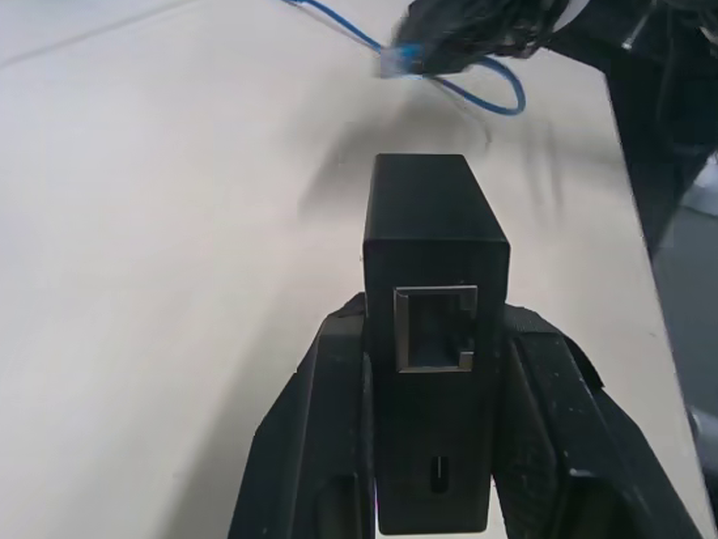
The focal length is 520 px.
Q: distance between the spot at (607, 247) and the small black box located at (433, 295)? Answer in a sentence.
Measured point to point, the spot at (607, 247) and the small black box located at (433, 295) are 10.4 inches apart.
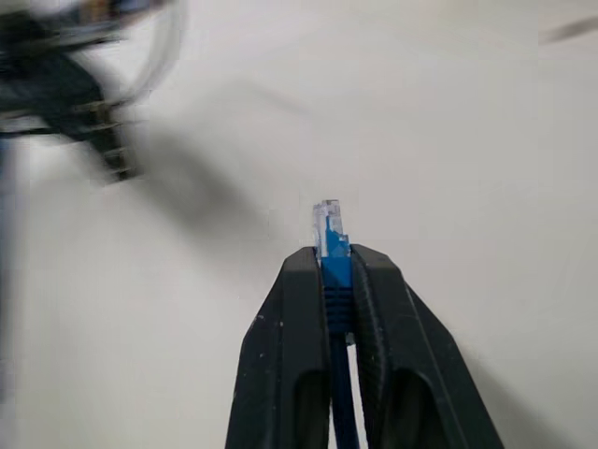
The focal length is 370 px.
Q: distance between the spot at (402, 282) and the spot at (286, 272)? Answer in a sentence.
Measured point to point, the spot at (402, 282) and the spot at (286, 272) are 0.9 inches apart.
